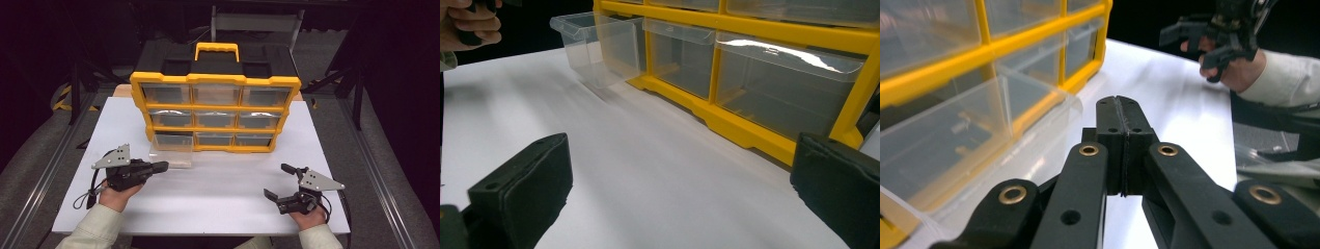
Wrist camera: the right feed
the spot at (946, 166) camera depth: 0.191 m.
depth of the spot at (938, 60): 0.155 m.
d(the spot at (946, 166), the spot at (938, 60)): 0.090 m.
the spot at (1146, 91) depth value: 0.416 m.
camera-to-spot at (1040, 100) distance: 0.198 m.
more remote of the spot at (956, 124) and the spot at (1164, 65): The spot at (1164, 65).
